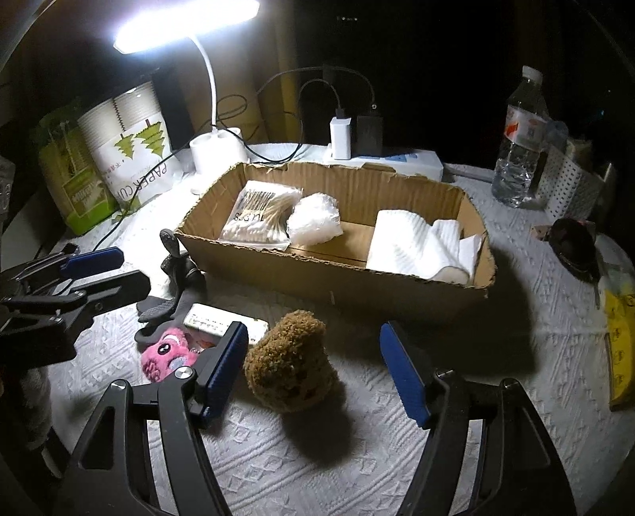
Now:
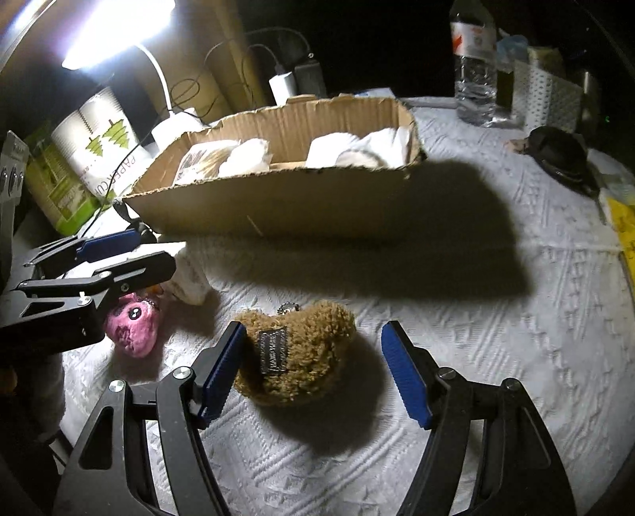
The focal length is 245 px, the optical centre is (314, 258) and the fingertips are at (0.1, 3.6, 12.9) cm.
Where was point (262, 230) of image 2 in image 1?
[335, 302]
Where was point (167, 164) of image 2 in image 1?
[219, 196]
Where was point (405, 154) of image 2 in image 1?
[475, 262]
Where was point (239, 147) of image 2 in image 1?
[305, 199]
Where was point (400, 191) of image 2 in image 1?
[476, 301]
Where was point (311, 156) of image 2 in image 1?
[378, 229]
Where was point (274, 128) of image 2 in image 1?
[343, 187]
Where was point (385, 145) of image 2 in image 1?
[453, 240]
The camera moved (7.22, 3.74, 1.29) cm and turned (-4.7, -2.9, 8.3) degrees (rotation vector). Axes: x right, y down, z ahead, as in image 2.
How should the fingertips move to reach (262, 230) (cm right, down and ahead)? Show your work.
In image 1: (335, 302)
Lens distortion: small
Without the rotation = (335, 302) rotated by (4.7, 2.9, -8.3) degrees = (352, 277)
Shift in x = 352 − 262 = 90 px
Pixels from centre = 352 − 314 = 38 px
Depth = (focal length × move right − pixels from centre × move ahead) ÷ shift = (245 × 7.22 − 38 × 1.29) ÷ 90 = (1768.9 − 49.02) ÷ 90 = 1719.88 ÷ 90 = 19.1 cm
Right of the camera = (x − centre x) × depth ÷ focal length = (262 − 314) × 19.1 ÷ 245 = -4.1 cm
Down from the camera = (y − centre y) × depth ÷ focal length = (230 − 258) × 19.1 ÷ 245 = -2.2 cm
Offset = (right, down, depth) − fingertips = (-4.1, -2.2, 19.1) − (0.1, 3.6, 12.9) = (-4.2, -5.8, 6.2) cm
Would the fingertips close on that exact spot? no
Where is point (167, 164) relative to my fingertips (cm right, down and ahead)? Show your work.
In image 1: (219, 196)
Lens distortion: too large to triangulate
Depth by eye ≈ 23.9 cm
Right of the camera ≈ -17.6 cm
Down from the camera ≈ -11.4 cm
Offset = (right, down, depth) − fingertips = (-17.6, -11.4, 23.9) − (0.1, 3.6, 12.9) = (-17.7, -15.0, 11.0) cm
Would the fingertips close on that exact spot? no
